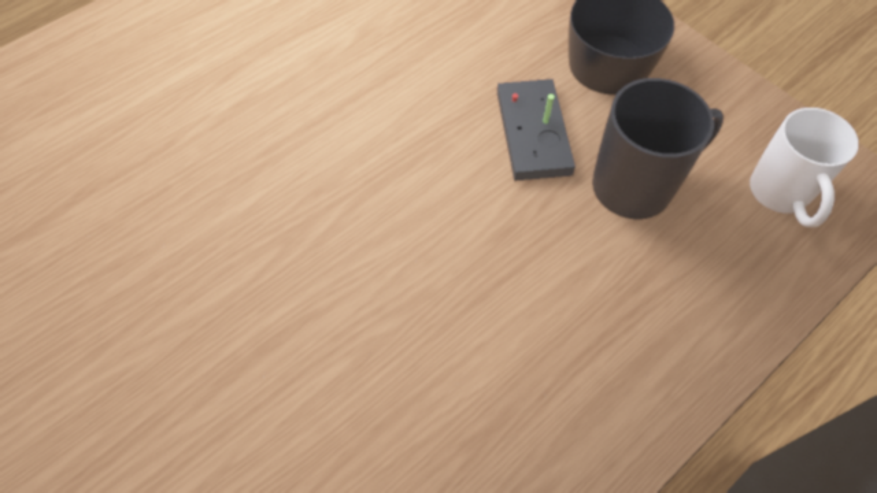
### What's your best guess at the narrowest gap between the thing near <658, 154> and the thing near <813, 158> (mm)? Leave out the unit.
54

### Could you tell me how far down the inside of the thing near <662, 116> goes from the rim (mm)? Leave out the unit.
110

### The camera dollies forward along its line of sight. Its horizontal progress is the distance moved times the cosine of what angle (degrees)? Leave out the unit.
61

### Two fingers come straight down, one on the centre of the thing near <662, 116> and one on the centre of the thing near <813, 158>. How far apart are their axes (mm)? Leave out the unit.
166

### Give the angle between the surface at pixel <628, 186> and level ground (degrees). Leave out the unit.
88

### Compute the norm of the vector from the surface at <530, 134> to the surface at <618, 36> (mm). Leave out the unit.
213

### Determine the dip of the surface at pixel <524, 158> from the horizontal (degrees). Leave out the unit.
0

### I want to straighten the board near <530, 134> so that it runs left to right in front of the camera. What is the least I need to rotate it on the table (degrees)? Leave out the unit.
84

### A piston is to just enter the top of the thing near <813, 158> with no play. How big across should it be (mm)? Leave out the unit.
70

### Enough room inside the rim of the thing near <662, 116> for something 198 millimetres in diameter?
Nope

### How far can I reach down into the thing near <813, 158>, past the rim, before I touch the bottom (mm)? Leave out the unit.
89

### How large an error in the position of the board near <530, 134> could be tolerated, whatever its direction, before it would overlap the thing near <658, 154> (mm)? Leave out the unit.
20

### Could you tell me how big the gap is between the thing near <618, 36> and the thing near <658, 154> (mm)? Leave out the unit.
74

